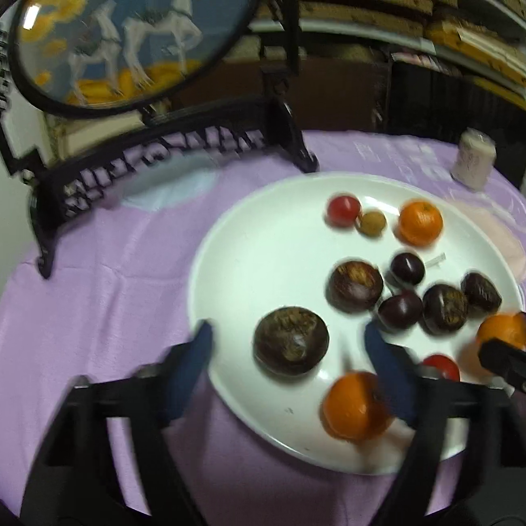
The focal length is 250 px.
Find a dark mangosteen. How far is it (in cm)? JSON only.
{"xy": [291, 340], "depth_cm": 12.6}
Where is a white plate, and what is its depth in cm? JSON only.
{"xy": [264, 251], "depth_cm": 20.3}
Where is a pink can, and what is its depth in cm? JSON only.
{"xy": [471, 158], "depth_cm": 28.4}
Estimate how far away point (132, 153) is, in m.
0.252
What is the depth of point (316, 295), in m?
0.180
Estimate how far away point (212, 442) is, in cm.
11.0
